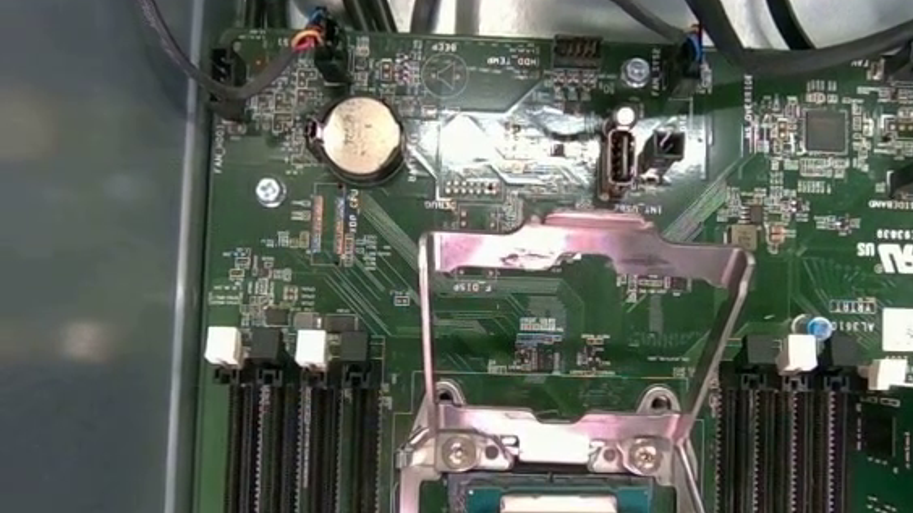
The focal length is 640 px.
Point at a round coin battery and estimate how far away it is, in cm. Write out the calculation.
Location: (360, 139)
Opposite edges: (329, 107), (394, 172)
Apparent span = √((394 − 329)² + (172 − 107)²) = 92 px
Physical span ≈ 2.3 cm
Distance = focal length × physical span / apparent span = 640 × 2.3 / 92 = 16.0 cm
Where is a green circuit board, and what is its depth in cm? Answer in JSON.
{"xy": [535, 296], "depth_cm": 16.8}
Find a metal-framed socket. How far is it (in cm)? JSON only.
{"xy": [439, 449], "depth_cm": 15.8}
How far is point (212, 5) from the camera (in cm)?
16.7
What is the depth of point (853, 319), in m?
0.17
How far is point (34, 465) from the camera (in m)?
0.11
